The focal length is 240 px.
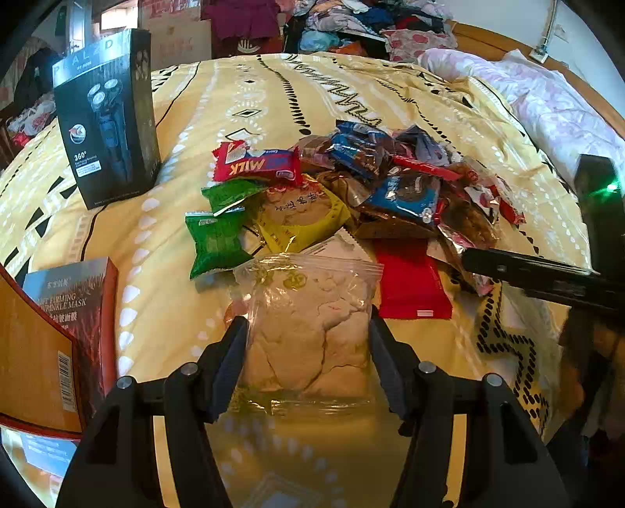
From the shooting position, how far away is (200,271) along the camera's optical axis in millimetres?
155

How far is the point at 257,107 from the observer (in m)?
0.36

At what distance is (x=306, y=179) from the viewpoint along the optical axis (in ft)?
0.75

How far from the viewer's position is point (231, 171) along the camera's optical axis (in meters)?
0.20

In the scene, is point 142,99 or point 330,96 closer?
point 142,99

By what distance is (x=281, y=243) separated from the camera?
0.604 feet

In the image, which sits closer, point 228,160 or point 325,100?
point 228,160

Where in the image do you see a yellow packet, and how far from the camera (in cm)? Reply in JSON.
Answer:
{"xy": [305, 215], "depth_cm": 19.6}

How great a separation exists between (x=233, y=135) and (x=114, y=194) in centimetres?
17.6

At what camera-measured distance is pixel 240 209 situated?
191mm

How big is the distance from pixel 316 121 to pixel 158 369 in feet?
1.27

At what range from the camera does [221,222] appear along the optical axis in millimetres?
176

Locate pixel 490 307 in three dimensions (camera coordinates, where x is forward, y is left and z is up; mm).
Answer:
(179, -169, -44)

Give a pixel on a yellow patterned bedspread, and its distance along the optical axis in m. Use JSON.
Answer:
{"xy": [274, 102], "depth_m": 0.381}

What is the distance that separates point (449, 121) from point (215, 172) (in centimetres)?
58.3

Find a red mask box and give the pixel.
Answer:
(78, 313)

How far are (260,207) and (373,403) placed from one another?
0.17 meters

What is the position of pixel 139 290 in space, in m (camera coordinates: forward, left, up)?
(0.145, 0.129, -0.023)

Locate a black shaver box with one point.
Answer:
[109,117]

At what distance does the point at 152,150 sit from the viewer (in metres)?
0.21

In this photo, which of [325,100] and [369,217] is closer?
[369,217]

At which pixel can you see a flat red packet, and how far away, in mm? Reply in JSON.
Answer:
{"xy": [410, 281], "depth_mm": 178}
